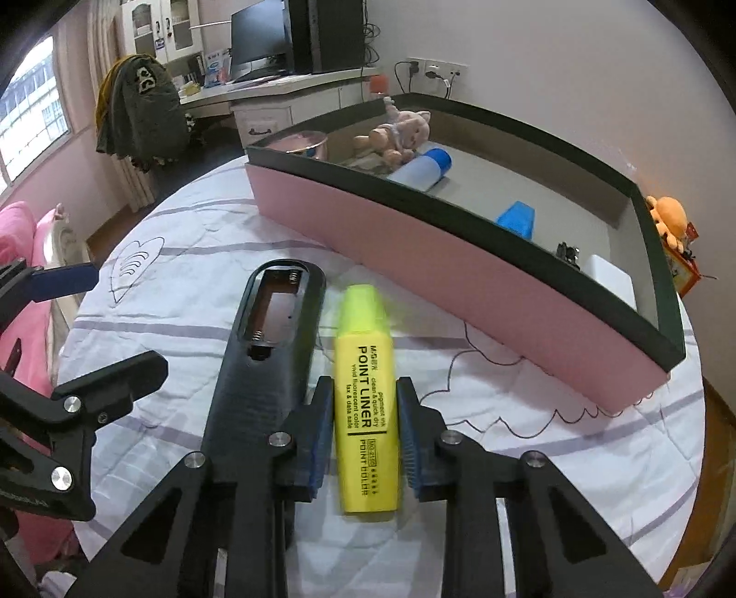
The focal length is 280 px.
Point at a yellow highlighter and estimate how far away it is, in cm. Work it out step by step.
Location: (366, 418)
Edges: (334, 399), (395, 397)
Size in pixels = sqrt((395 - 334)^2 + (399 - 397)^2) = 61 px
True size ≈ 2.3 cm
Distance from the camera = focal length * true size / size in pixels = 280 * 2.3 / 61 = 10.6 cm
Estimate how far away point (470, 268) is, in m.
0.12
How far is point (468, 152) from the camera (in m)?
0.26
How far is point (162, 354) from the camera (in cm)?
12.7
